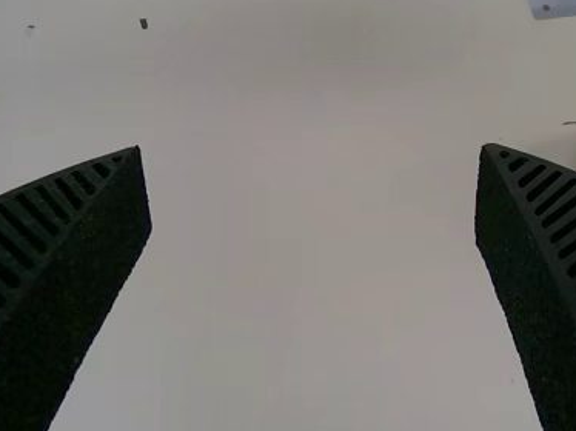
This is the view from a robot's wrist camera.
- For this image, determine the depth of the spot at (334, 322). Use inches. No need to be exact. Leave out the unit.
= 12
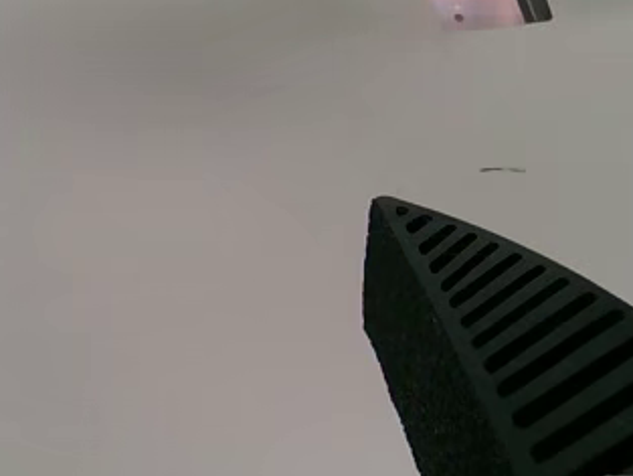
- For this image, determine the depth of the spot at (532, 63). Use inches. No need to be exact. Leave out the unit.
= 15
